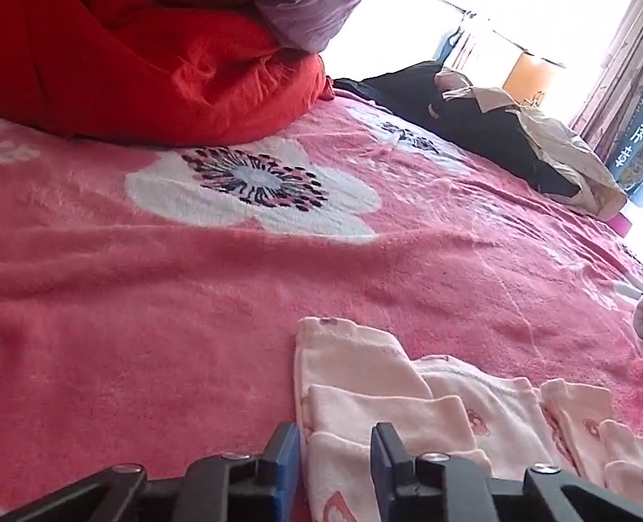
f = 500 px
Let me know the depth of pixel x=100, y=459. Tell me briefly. Measured from the camera, pixel x=100, y=459 is 13.8 centimeters away.
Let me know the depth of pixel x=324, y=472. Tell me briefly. Measured from the camera, pixel x=324, y=472 is 15.8 centimeters away.
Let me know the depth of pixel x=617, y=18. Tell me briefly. Measured from the camera, pixel x=617, y=18 is 180.4 centimeters away.
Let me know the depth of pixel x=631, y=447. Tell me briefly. Measured from the camera, pixel x=631, y=447 is 24.0 centimeters away.
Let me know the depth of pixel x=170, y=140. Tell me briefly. Measured from the camera, pixel x=170, y=140 is 35.2 centimeters away.
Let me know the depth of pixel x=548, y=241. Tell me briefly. Measured from the camera, pixel x=548, y=241 is 60.2 centimeters away.
